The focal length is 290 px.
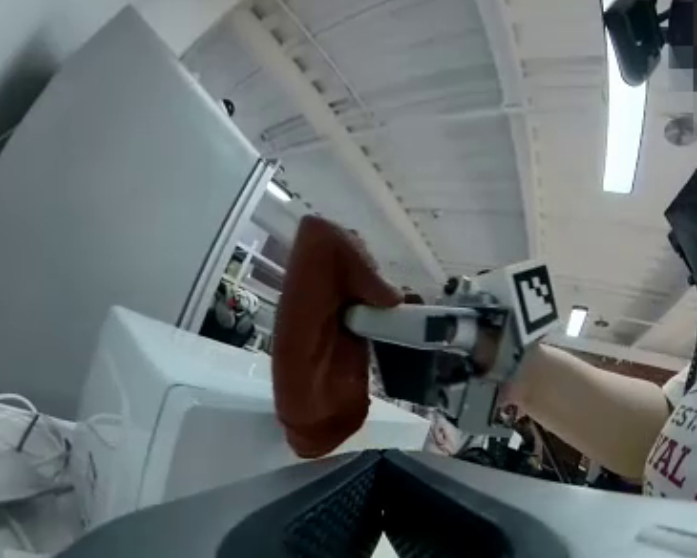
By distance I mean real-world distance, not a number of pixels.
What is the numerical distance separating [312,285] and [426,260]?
395.7 cm

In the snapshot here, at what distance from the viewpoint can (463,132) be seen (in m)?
2.06

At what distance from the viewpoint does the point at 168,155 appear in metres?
0.57

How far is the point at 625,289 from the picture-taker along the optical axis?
2.63 m

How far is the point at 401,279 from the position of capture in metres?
4.56

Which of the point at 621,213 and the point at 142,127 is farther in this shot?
the point at 621,213

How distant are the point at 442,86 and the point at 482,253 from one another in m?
2.33

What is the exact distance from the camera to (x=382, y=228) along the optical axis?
4.02 meters

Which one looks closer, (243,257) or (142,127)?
(142,127)

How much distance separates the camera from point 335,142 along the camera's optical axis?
252.6cm

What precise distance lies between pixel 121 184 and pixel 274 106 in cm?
253.1

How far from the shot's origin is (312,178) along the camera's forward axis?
11.512ft

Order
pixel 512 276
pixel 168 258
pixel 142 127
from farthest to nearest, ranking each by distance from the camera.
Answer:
pixel 168 258, pixel 142 127, pixel 512 276

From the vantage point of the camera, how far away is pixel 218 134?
26.31 inches

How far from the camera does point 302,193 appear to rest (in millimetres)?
3978

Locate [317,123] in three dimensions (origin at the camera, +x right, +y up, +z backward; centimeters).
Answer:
(-27.7, 134.8, -239.0)

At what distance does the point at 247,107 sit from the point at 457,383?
3.27 m

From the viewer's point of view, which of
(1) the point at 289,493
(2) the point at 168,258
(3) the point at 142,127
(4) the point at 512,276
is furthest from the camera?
(2) the point at 168,258

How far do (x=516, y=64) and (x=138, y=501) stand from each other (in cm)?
200.3

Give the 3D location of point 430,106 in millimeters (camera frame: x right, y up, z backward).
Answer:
(585, 1310, -1977)

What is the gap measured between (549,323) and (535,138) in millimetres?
2215

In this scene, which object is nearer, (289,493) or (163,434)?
(289,493)

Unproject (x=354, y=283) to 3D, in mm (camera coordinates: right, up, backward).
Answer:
(4, -3, -198)
